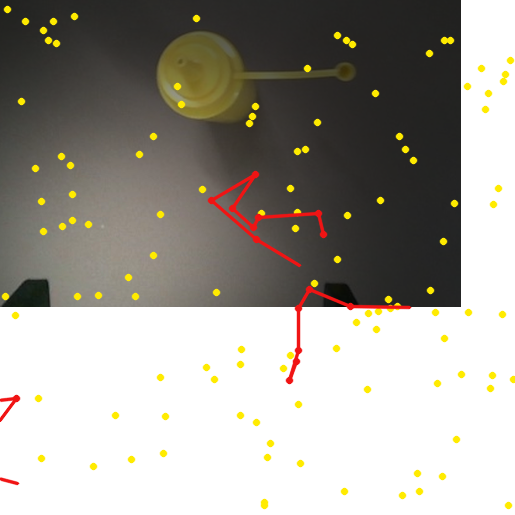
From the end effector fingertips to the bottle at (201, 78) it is eleven centimetres.
